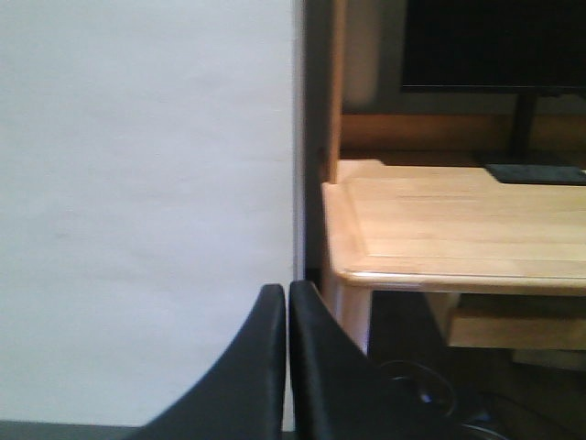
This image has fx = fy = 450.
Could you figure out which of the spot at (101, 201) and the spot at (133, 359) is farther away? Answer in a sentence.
The spot at (133, 359) is further away.

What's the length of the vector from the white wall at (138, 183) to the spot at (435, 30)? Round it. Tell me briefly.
Estimated: 59 cm.

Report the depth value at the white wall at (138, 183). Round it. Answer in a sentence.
Its depth is about 83 cm.

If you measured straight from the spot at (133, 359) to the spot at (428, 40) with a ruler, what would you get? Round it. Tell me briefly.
Straight line: 87 cm.

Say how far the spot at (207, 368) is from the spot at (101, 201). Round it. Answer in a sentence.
It comes to 43 cm.

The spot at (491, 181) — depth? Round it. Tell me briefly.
Estimated at 83 cm.

